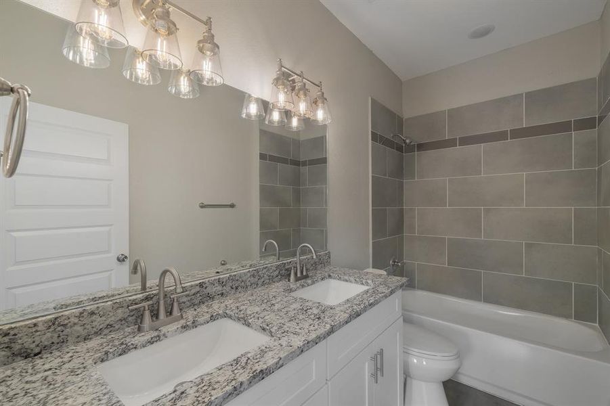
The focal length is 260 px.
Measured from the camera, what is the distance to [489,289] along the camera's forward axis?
90.4 inches

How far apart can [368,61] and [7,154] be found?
2.37 metres

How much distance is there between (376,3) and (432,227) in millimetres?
1951

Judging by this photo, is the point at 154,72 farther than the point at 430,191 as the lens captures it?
No

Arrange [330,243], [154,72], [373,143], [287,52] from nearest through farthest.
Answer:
[154,72]
[287,52]
[330,243]
[373,143]

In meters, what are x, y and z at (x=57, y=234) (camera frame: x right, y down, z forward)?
(-0.73, 0.09, 0.78)

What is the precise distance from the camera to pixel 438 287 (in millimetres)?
2553

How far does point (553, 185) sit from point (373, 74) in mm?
1695

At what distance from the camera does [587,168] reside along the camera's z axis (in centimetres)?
193

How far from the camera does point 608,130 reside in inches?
63.7

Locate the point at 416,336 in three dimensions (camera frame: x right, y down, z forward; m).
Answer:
(0.75, 0.90, 1.77)

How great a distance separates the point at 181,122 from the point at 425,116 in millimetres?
2406

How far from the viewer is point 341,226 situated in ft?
6.38

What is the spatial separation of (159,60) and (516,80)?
8.74ft

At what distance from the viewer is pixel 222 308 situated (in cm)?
102

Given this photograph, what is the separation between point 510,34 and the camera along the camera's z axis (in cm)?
206

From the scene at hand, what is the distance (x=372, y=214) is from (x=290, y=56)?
53.4 inches

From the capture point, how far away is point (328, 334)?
2.88ft

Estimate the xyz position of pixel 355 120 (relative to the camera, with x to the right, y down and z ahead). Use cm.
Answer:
(41, -67, 211)

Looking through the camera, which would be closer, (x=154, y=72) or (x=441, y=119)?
(x=154, y=72)

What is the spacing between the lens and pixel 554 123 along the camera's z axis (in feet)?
6.74

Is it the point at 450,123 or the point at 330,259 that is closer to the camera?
the point at 330,259

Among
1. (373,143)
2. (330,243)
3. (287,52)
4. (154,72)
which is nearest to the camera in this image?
(154,72)
